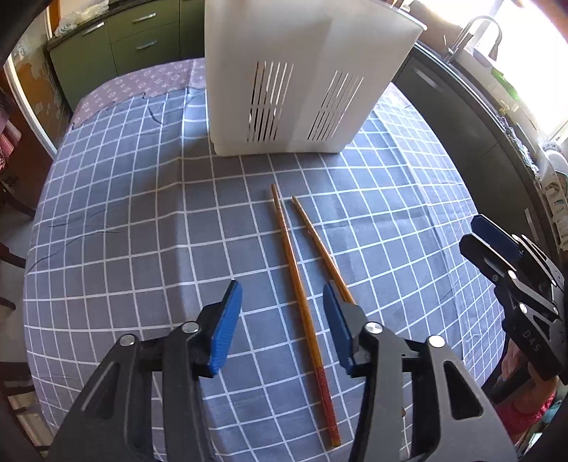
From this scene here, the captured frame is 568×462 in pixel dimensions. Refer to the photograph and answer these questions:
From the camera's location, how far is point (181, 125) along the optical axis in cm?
19.2

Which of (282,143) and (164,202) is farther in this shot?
(282,143)

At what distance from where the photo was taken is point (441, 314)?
0.557 feet

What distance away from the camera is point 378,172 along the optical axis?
0.218 metres

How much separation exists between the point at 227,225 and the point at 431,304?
8.11 inches

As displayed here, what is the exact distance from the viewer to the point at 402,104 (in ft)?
1.024

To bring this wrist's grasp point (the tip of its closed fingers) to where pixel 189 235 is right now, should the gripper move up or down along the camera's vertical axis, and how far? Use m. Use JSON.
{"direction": "up", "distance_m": 0.033}

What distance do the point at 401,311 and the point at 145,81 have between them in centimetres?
42.8

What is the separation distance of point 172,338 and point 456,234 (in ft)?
1.000

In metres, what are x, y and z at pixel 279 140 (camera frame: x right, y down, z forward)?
(-0.002, -0.081, 0.180)

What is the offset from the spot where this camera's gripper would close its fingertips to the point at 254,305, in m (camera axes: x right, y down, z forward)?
(-0.019, 0.015, 0.015)

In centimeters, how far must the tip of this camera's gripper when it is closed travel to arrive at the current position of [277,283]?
2.4

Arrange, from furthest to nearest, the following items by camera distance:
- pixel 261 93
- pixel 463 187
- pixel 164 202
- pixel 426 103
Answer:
pixel 426 103 → pixel 463 187 → pixel 164 202 → pixel 261 93

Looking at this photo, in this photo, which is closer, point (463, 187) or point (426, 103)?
point (463, 187)

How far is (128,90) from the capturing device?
0.206 metres

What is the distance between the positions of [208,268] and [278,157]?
11.8 centimetres

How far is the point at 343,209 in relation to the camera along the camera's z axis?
7.43 inches

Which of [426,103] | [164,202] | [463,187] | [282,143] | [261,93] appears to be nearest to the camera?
[261,93]

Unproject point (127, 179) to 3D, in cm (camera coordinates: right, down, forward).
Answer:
(-14.2, -4.9, 16.0)

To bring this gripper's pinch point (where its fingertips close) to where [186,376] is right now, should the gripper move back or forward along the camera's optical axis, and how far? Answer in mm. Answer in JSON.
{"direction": "back", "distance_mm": 79}

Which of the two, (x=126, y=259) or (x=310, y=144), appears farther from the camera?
(x=310, y=144)

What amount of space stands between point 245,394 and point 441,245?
24.2 centimetres

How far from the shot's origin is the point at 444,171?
25.8 cm

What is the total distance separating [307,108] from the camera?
0.148 metres

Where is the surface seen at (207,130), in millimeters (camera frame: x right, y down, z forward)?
(-75, -103, 195)

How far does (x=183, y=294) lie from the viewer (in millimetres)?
138

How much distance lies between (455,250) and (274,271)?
22.2 centimetres
